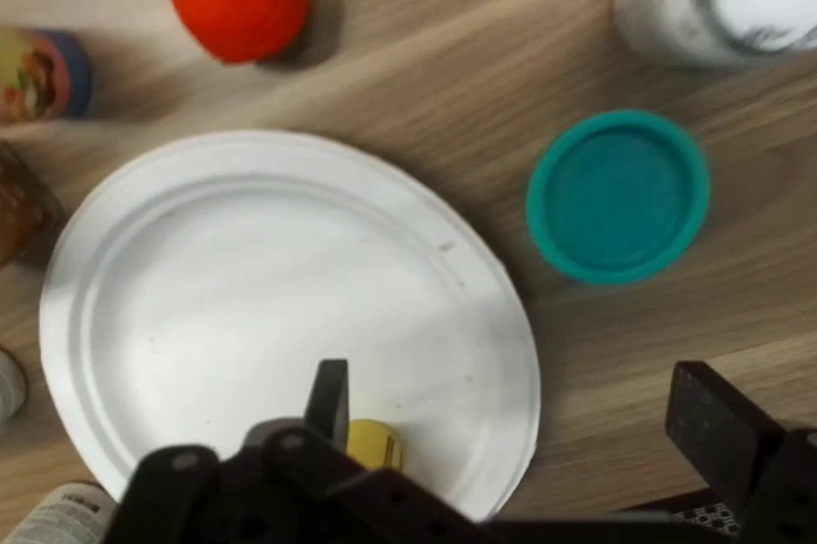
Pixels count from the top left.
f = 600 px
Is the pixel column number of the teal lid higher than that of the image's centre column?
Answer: yes
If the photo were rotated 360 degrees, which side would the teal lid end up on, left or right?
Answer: right
